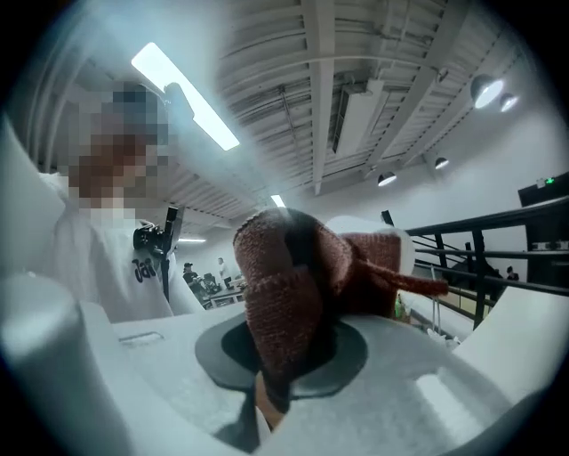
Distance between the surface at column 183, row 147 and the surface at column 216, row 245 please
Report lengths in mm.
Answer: 3970 millimeters
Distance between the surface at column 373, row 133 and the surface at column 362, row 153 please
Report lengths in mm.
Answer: 819 millimeters
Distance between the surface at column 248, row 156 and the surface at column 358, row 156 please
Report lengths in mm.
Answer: 3011 millimeters
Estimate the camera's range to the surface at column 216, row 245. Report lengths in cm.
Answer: 468.9 centimeters
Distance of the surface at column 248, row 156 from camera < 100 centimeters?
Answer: no
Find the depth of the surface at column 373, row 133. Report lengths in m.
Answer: 2.333 meters
